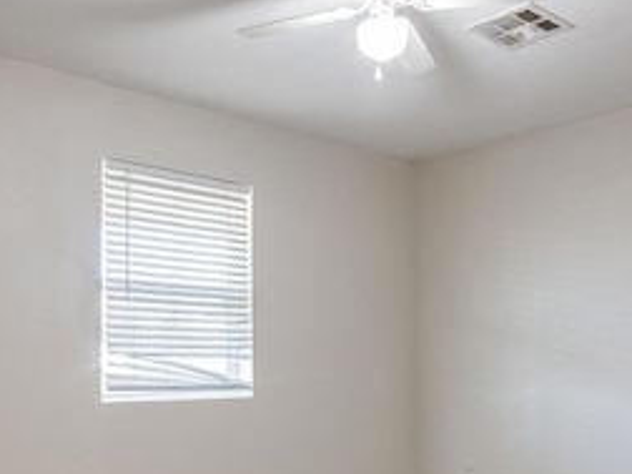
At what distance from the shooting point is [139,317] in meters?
3.66

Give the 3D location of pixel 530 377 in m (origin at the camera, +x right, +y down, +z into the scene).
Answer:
(1.24, 0.82, 4.15)

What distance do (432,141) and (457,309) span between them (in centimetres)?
105

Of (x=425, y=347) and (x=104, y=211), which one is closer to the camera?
(x=104, y=211)

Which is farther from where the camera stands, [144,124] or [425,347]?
[425,347]

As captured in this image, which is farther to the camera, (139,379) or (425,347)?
(425,347)

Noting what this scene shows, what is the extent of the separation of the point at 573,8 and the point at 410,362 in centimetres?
264

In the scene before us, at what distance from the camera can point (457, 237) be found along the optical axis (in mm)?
4691

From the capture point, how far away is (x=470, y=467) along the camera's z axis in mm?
4396

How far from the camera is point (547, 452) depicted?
157 inches

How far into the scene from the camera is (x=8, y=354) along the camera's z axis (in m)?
3.19

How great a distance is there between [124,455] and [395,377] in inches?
75.8

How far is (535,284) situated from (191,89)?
85.0 inches

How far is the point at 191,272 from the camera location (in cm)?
387

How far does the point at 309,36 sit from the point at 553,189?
5.96 feet

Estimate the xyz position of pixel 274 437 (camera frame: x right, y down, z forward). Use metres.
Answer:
(-0.23, 1.15, 4.05)

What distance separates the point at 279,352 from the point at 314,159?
46.2 inches

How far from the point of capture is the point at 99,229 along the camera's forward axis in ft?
11.6

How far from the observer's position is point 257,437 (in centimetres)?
398

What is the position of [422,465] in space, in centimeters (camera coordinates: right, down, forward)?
(71, 152, 469)

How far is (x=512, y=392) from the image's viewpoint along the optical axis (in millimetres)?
4222
